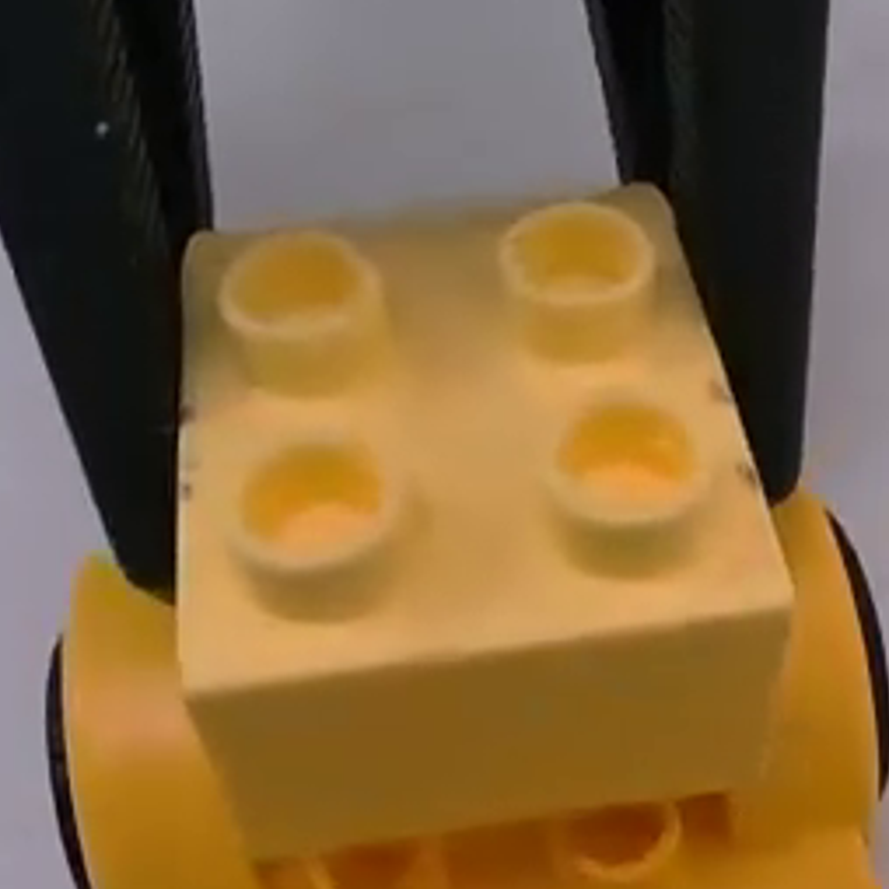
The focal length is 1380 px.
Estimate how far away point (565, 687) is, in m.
0.072
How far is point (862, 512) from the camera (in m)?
0.141
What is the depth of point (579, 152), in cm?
17.7
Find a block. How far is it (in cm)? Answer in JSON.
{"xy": [484, 589], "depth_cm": 7.1}
